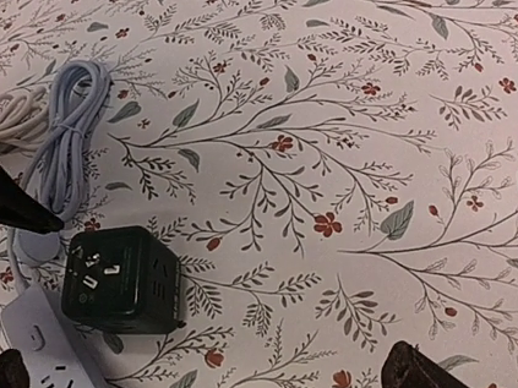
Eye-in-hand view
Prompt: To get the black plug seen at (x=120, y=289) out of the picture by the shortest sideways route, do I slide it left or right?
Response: left

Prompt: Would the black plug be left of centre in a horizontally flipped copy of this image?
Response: no

